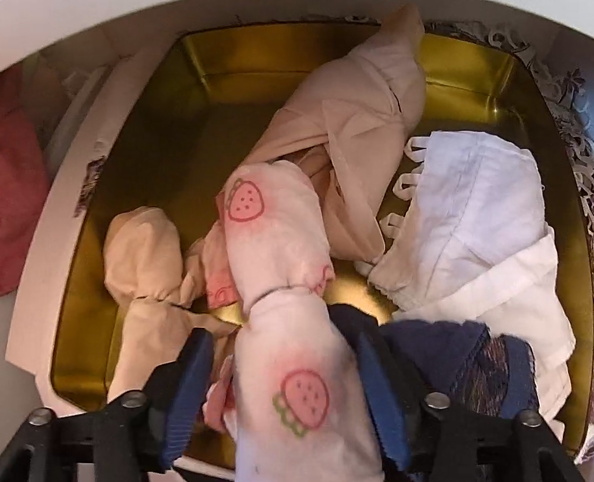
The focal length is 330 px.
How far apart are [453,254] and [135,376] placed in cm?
15.6

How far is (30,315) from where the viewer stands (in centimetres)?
20.4

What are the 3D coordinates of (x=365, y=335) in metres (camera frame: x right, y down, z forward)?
(0.023, 0.031, 0.104)

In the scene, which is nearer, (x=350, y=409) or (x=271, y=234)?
(x=350, y=409)

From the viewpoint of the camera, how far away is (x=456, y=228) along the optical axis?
0.470 ft

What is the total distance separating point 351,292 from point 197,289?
0.088m

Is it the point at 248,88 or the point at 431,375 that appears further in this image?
the point at 248,88

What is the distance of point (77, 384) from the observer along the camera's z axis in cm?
15.7

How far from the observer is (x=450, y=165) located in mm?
157

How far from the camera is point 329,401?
94 millimetres

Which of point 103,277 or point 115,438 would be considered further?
point 103,277

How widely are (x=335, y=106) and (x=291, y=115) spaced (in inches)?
0.96

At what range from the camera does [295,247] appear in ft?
0.424

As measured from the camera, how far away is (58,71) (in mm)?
313

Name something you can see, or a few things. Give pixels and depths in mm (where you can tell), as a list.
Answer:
- gold tin (233, 65)
- white strawberry-print sock roll (287, 303): 112 mm

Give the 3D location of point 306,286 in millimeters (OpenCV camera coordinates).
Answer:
(4, 17, 121)

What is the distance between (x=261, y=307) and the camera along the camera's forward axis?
0.113m

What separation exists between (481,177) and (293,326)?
11.9 cm
